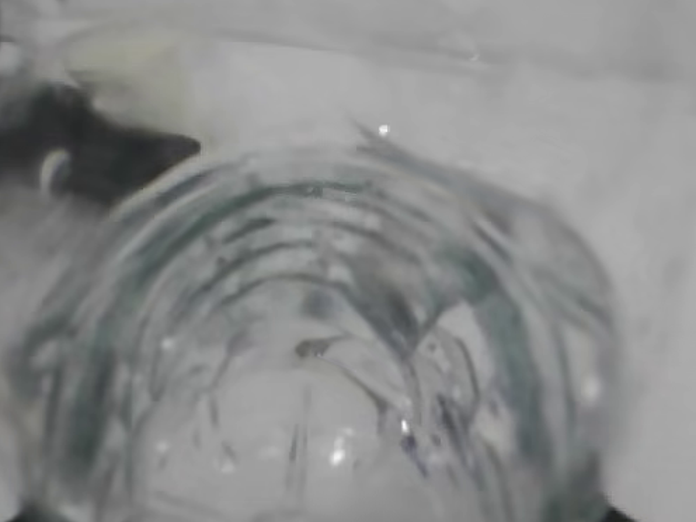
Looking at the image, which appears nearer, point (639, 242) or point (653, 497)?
point (653, 497)

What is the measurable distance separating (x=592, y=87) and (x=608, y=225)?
156mm

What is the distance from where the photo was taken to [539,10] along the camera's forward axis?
18.95 inches

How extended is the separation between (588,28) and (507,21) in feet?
0.181

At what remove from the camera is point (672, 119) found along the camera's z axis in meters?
0.428

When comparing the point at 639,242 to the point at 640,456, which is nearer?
the point at 640,456

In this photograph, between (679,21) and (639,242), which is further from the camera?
(679,21)

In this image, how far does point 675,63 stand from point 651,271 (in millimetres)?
202

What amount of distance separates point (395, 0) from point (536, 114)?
0.494 feet

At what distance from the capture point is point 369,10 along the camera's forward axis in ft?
1.780

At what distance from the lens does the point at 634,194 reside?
1.229ft

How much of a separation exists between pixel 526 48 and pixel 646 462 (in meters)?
0.337

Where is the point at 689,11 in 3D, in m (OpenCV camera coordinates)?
(0.210, -0.153, 0.438)

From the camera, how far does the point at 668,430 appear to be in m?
0.259

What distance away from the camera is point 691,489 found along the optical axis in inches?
9.45

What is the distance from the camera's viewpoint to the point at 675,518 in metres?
0.232

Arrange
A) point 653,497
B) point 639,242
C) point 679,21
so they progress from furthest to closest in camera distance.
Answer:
point 679,21
point 639,242
point 653,497

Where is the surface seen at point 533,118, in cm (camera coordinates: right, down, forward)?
(12.0, -9.2, 45.4)

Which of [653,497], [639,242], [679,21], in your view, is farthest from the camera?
[679,21]

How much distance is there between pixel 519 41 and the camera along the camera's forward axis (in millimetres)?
502

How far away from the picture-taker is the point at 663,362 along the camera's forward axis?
28.4 cm

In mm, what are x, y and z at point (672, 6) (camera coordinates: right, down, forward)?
(201, -158, 441)

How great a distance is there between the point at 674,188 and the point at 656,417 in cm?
15.6
